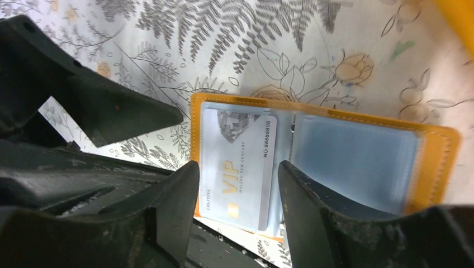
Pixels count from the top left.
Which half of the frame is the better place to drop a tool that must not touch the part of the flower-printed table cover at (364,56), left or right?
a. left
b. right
a

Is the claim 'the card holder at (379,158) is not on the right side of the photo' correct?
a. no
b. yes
a

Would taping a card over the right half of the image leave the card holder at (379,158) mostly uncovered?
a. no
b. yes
a

